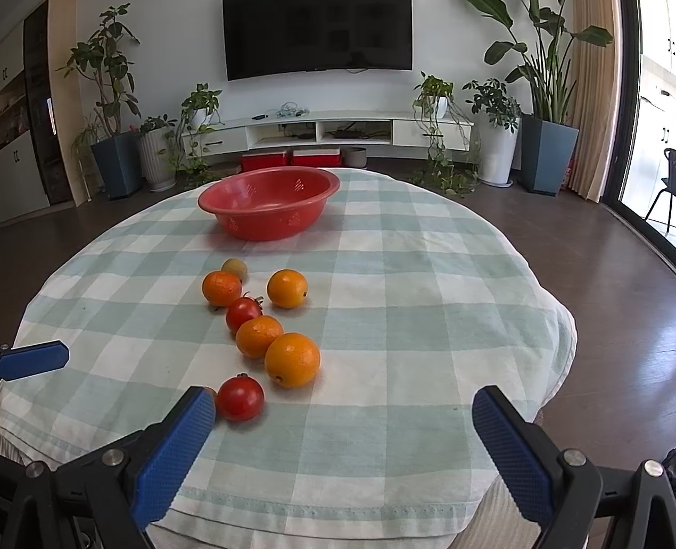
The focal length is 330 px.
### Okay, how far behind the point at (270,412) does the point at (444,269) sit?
Depth difference is 142 millimetres.

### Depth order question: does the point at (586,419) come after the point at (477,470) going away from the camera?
Yes.

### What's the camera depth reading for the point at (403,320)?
282 millimetres.

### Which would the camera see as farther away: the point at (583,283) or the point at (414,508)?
Farther: the point at (583,283)

